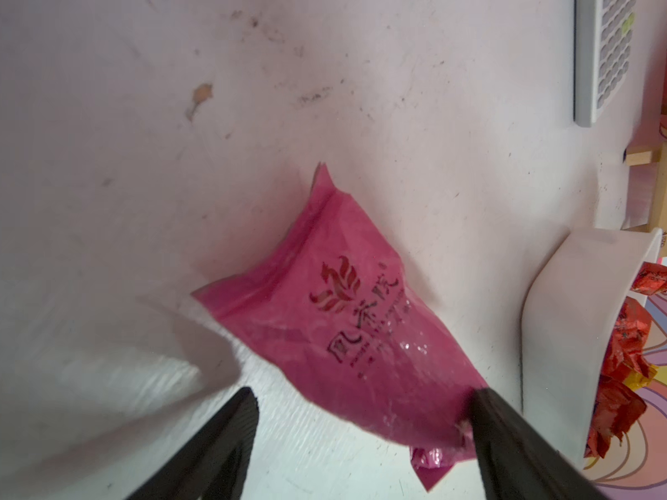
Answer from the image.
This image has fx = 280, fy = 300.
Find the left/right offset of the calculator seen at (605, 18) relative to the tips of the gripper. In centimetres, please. right by 16.8 centimetres
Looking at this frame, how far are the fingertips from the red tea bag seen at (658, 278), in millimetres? 308 millimetres
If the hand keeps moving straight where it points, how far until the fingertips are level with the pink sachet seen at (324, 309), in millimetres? 5 millimetres
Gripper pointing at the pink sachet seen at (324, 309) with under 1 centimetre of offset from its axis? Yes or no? no
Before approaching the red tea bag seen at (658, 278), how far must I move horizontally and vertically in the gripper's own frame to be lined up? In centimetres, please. right by 26.5 centimetres, down by 4.9 centimetres
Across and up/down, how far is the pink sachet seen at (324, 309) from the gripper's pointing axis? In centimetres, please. left by 1.2 centimetres, up by 3.4 centimetres
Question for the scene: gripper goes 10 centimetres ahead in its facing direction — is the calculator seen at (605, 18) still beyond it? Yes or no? yes
